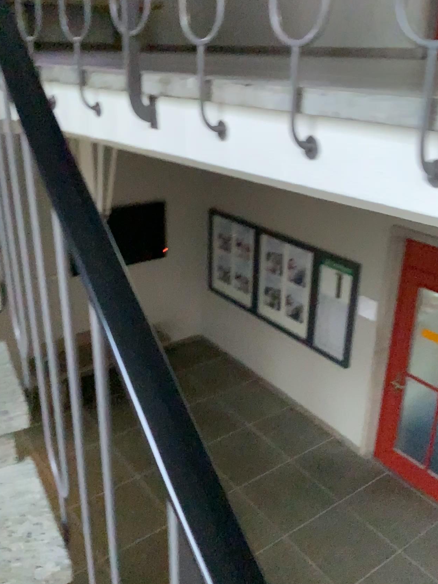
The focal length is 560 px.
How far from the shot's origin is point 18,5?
1825 mm

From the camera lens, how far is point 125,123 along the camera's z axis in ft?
5.56

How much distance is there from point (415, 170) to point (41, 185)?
2.10 feet

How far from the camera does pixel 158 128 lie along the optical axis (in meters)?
1.57

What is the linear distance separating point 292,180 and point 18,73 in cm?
60

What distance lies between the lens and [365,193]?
1.11 metres

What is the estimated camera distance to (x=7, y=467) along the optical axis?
1.29 meters

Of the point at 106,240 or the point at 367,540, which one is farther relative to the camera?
the point at 367,540

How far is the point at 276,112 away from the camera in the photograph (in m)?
1.17

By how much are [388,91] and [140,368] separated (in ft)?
2.50

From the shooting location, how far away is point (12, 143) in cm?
114

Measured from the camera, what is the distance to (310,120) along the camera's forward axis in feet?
3.69

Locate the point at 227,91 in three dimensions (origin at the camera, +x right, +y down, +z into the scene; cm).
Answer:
(2, -46, 126)

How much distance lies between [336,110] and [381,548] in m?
4.68

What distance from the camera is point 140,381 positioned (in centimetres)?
52

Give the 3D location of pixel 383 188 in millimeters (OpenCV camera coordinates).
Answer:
(315, -198, 1058)

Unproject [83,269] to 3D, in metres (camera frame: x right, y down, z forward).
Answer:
(-0.15, -0.03, 0.62)

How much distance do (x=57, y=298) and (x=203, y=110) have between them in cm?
74

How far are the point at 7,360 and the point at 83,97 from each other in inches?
35.3
